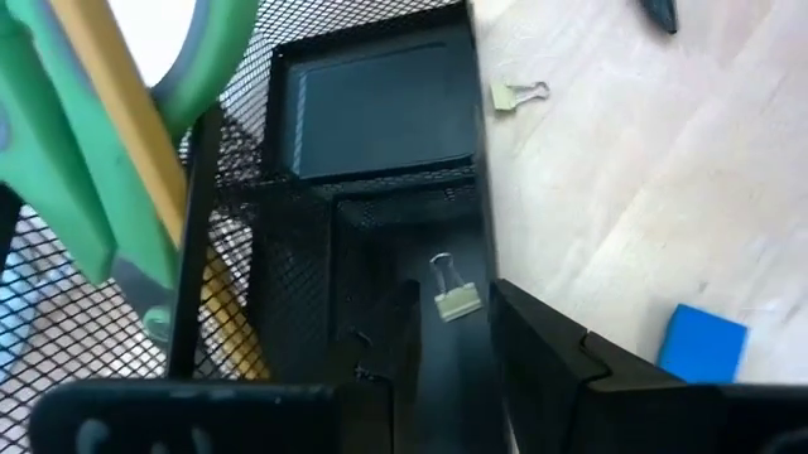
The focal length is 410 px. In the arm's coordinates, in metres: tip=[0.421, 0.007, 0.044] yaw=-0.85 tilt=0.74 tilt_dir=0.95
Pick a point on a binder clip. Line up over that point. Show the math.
Binder clip: pixel (456, 300)
Going straight down, the gripper lands at: (460, 327)
Offset right in the image ≈ -0.001 m
Offset up in the image ≈ 0.009 m
Image right, in the arm's axes = (cos(yaw), sin(yaw)) = (cos(-0.85), sin(-0.85)) = (0.660, -0.751)
Image up, in the arm's axes = (-sin(yaw), cos(yaw)) = (0.751, 0.660)
Move = offset right · image right + offset up · image up = -0.001 · (0.660, -0.751) + 0.009 · (0.751, 0.660) = (0.006, 0.007) m
Target = tip + move = (0.421, 0.007) + (0.006, 0.007) = (0.427, 0.014) m
Length of the move = √(0.006² + 0.007²) = 0.009 m
Lined up before the move (within 0.02 m)? 0.009 < 0.02, so yes
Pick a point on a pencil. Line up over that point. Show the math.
Pencil: pixel (139, 150)
Going straight down, the gripper lands at: (460, 327)
Offset right in the image ≈ -0.049 m
Offset up in the image ≈ 0.017 m
Image right, in the arm's axes = (cos(yaw), sin(yaw)) = (cos(-0.85), sin(-0.85)) = (0.660, -0.751)
Image up, in the arm's axes = (-sin(yaw), cos(yaw)) = (0.751, 0.660)
Move = offset right · image right + offset up · image up = -0.049 · (0.660, -0.751) + 0.017 · (0.751, 0.660) = (-0.020, 0.048) m
Target = tip + move = (0.421, 0.007) + (-0.020, 0.048) = (0.401, 0.055) m
Length of the move = √((-0.020)² + 0.048²) = 0.052 m
Lined up before the move (within 0.02 m)? 0.052 ≥ 0.02, so no
